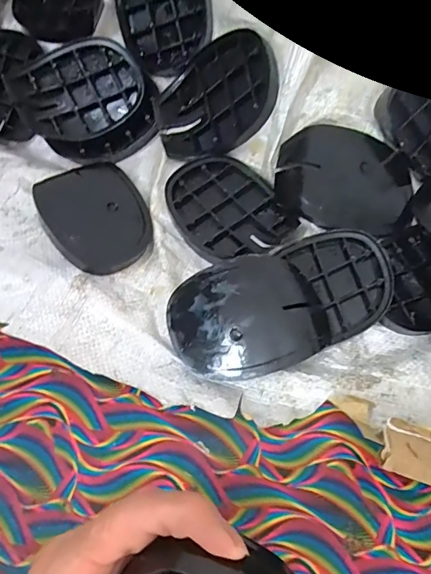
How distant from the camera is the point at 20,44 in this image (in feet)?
1.525

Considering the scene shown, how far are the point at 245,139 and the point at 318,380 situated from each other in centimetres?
22.4

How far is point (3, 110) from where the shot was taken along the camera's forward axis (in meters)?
0.460

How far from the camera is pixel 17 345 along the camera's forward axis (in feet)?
1.117

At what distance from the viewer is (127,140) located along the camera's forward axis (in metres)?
0.431

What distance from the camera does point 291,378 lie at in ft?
1.077

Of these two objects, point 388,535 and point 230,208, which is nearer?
point 388,535

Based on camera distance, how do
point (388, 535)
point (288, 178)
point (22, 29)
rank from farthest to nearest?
point (22, 29)
point (288, 178)
point (388, 535)

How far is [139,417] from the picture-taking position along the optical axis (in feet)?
1.040

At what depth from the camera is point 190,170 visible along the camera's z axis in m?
0.402

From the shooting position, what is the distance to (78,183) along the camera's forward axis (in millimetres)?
381

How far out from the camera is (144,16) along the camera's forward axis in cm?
43.0

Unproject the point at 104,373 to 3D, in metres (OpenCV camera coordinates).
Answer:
(-0.083, 0.065, 0.322)

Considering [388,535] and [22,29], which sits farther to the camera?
[22,29]

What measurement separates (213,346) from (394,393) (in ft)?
0.466

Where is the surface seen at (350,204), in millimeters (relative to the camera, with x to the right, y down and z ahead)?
(117, -72, 374)

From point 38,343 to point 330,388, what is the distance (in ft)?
0.742

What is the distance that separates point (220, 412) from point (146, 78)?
324mm

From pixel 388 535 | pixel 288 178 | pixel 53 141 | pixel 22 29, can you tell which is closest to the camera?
pixel 388 535

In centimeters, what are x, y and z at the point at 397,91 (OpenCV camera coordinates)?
(16.6, -17.8, 39.4)

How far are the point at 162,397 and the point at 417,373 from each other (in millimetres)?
196

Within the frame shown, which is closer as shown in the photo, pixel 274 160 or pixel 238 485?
pixel 238 485

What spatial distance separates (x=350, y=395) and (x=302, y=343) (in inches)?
2.22
